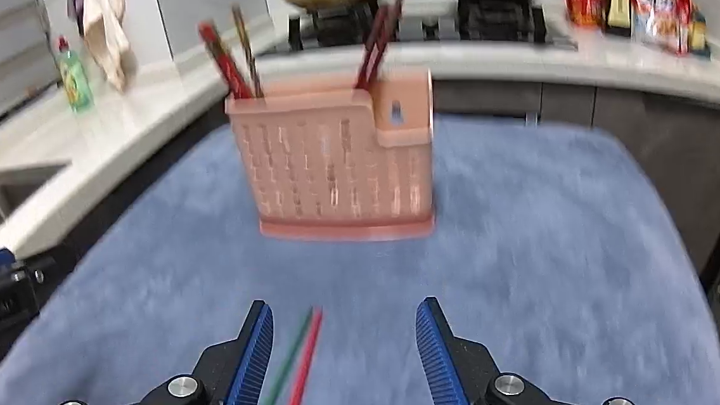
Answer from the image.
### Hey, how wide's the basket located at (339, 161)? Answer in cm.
17.8 cm

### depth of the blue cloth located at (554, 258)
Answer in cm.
32.9 cm

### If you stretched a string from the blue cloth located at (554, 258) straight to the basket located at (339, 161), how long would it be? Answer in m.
0.220 m

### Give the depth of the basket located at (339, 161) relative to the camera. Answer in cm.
34.9 cm

